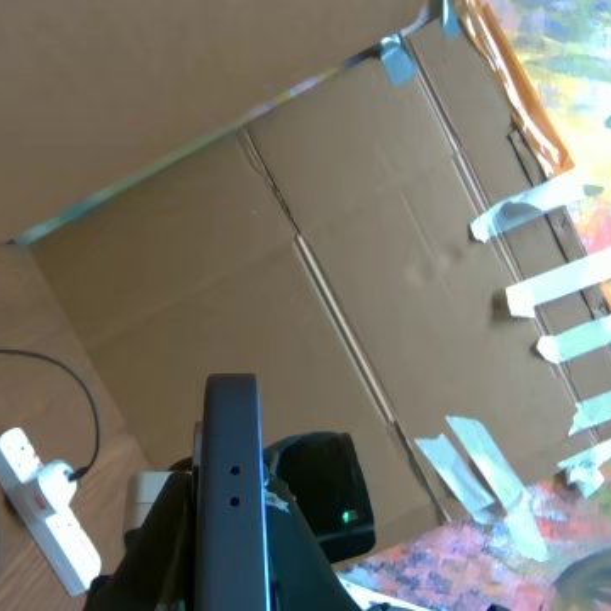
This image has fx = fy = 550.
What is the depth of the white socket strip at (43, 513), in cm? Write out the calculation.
Physical span ≈ 6.0 cm
Edge pixels: (26, 524), (72, 495)
Span in pixels = √((72 - 26)² + (524 - 495)²) = 54 px
Distance = focal length × physical span / span in pixels = 550 × 6.0 / 54 = 61.1 cm
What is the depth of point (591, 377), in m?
0.97
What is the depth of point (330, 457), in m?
0.30
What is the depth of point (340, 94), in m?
0.94
